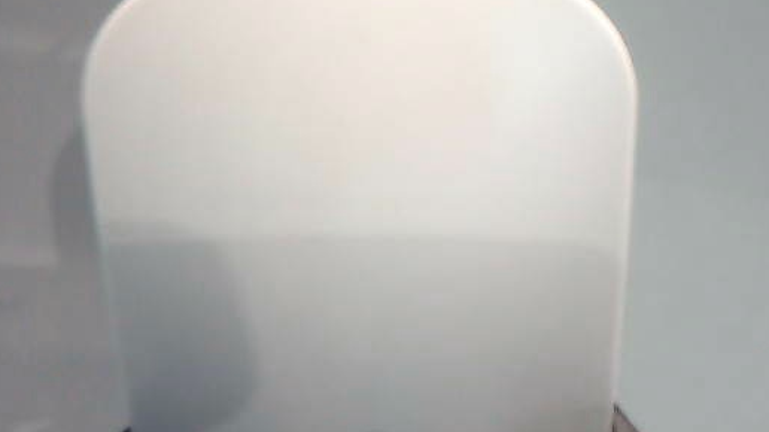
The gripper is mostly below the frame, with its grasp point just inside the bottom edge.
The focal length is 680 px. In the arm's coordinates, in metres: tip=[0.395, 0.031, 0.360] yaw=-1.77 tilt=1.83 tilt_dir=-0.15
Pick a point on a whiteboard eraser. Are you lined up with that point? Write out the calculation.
Whiteboard eraser: pixel (362, 237)
Spot straight below the gripper: (387, 423)
Gap right in the image ≈ -0.008 m
Gap up in the image ≈ -0.001 m
Image right, in the arm's axes = (cos(yaw), sin(yaw)) = (cos(-1.77), sin(-1.77)) = (-0.198, -0.980)
Image up, in the arm's axes = (-sin(yaw), cos(yaw)) = (0.980, -0.198)
Move = gap right * image right + gap up * image up = -0.008 * (-0.198, -0.980) + (-0.001) * (0.980, -0.198) = (0.001, 0.008) m
New position = tip + move = (0.395, 0.031) + (0.001, 0.008) = (0.396, 0.039) m
Length of the move = sqrt(0.001^2 + 0.008^2) = 0.008 m
Lined up (within 0.02 m)? 0.008 < 0.02, so yes
